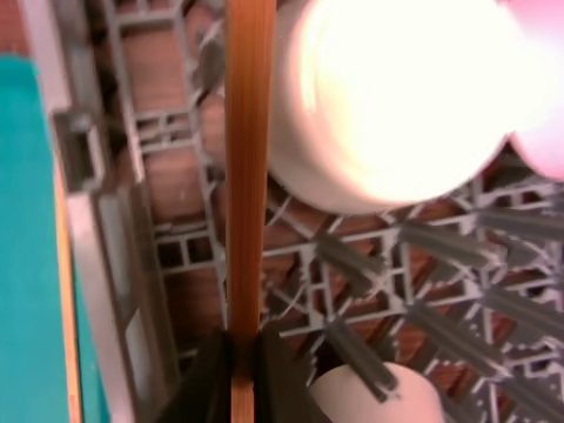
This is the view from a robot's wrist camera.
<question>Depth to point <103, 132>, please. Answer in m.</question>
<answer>0.153 m</answer>
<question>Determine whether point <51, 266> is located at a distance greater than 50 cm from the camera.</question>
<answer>nope</answer>
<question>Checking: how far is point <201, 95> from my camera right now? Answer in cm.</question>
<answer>21.0 cm</answer>
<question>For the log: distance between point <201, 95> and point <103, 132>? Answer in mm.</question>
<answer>71 mm</answer>
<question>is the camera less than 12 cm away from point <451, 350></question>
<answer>nope</answer>
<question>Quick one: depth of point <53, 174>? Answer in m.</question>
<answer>0.210 m</answer>
